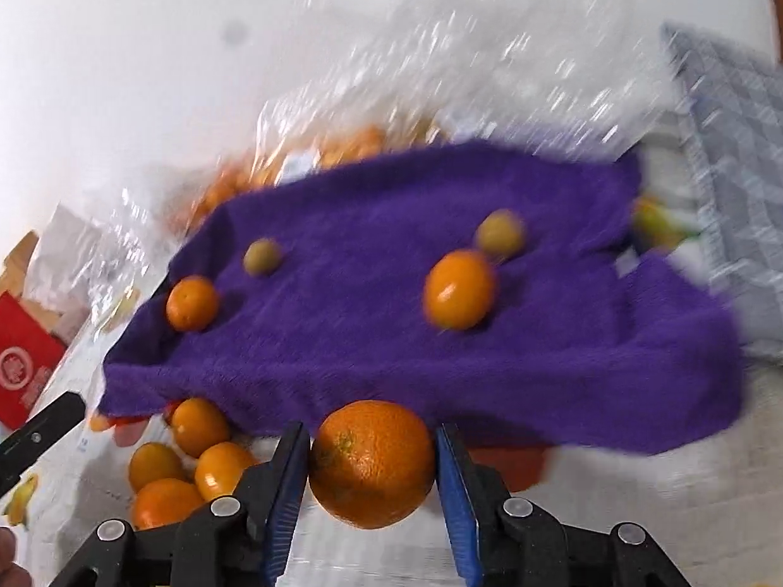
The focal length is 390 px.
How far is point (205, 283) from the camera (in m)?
0.27
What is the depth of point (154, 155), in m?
0.52
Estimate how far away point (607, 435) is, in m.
0.12
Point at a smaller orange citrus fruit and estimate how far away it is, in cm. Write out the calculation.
Location: (460, 287)
Edges: (460, 250), (460, 329)
Span in pixels = 329 − 250 = 79 px
Actual span ≈ 3.7 cm
Depth = focal length × actual span / span in pixels = 390 × 3.7 / 79 = 18.3 cm
